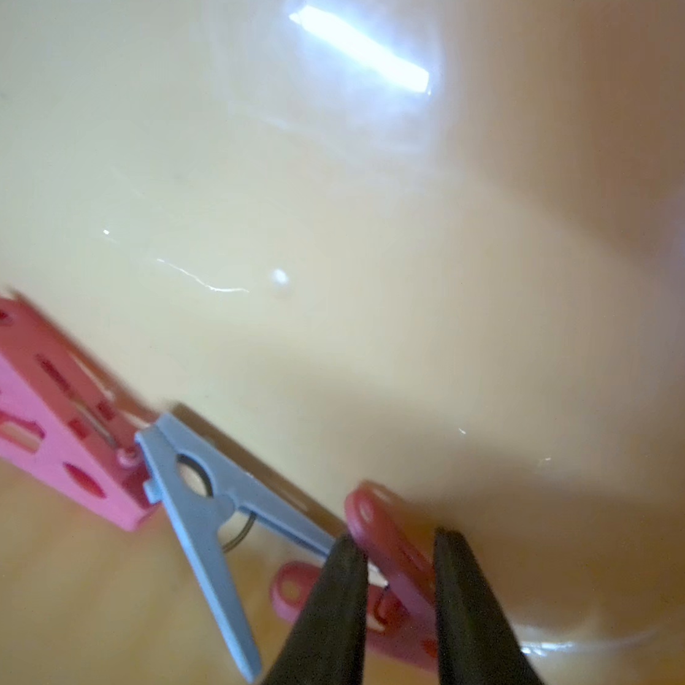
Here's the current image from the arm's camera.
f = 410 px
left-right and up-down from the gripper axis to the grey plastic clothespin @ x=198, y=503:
Left: 4.8 centimetres, up: 0.9 centimetres
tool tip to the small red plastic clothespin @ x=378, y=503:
1.3 centimetres
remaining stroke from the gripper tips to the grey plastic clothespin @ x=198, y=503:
0.6 centimetres
